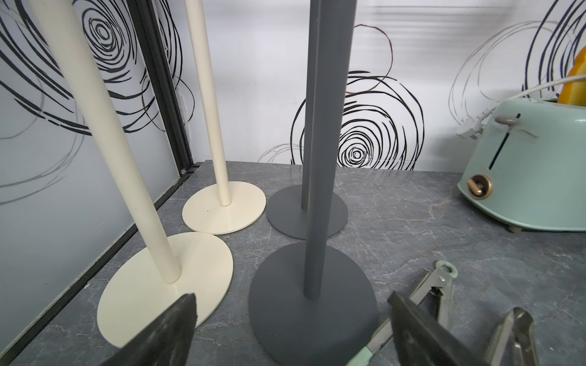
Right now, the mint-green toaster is 372 mm from the gripper tips.
